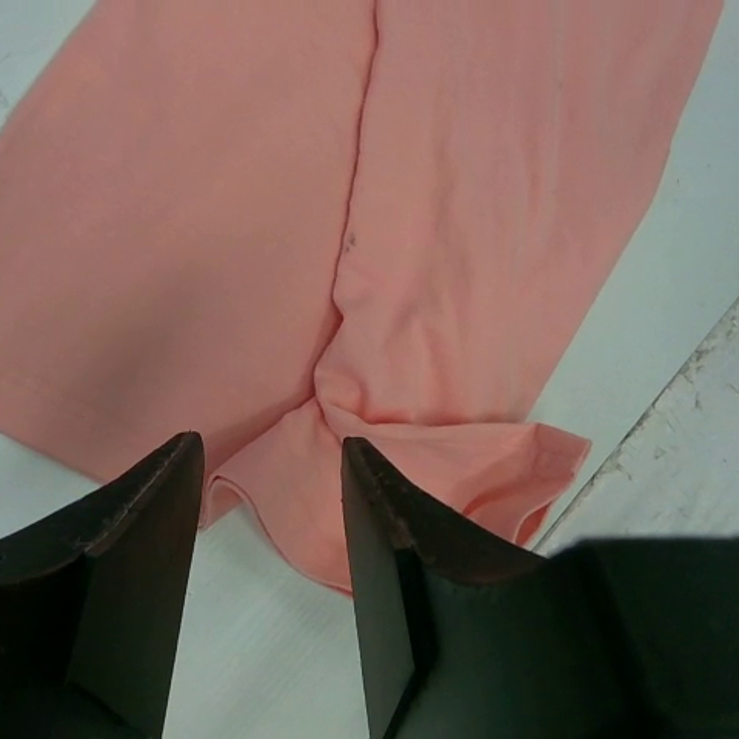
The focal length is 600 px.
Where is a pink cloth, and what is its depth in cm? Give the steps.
Position in the image: (291, 227)
Endpoints: (1, 134), (586, 312)
Span in the image = √((586 - 1)² + (312 - 134)²) = 611 px
Real span ≈ 29.7 cm
Distance = focal length × real span / span in the image = 600 × 29.7 / 611 = 29.2 cm
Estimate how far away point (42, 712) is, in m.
0.066
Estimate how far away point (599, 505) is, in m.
0.353
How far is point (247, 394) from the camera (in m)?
0.275
